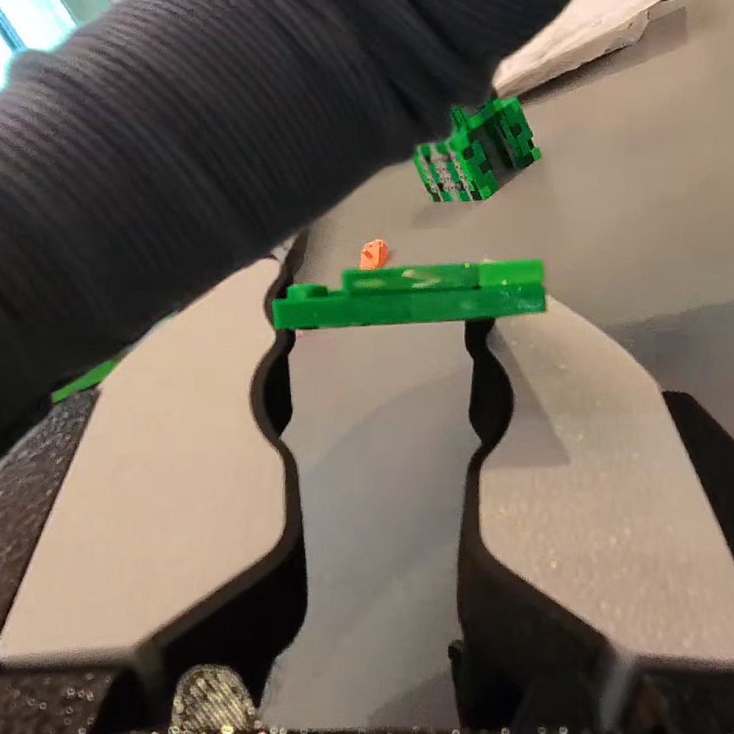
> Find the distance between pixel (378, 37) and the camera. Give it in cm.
Roughly 21.1 centimetres.
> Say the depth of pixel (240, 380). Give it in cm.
Around 9.6 centimetres.
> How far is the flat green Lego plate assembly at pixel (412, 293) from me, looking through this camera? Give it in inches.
It's 3.5 inches away.
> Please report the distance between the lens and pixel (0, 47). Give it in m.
Close to 4.811 metres.
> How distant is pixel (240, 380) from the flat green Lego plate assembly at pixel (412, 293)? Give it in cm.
2.7 centimetres
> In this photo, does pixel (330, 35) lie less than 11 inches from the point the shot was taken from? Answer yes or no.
Yes.
